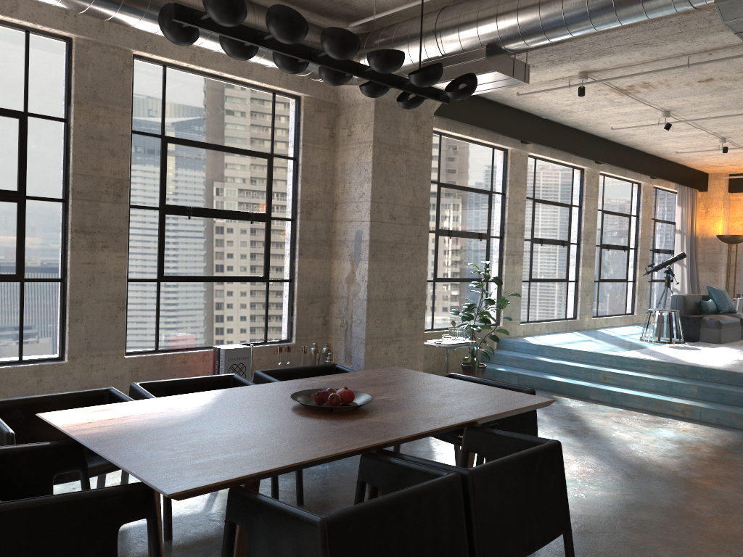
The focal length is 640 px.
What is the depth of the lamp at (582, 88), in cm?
710.8
